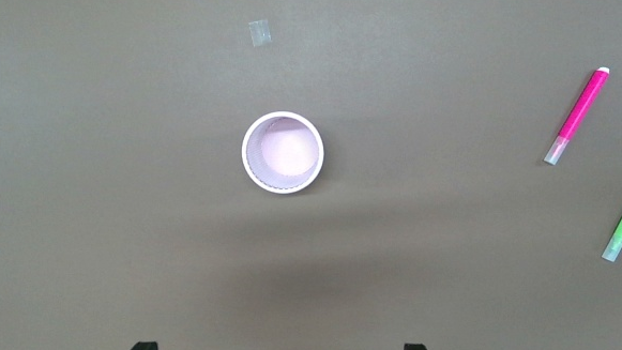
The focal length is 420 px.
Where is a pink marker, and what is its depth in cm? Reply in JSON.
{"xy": [601, 74], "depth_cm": 51.3}
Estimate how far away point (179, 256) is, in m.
0.587
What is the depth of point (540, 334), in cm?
58.7
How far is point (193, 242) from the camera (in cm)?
58.2
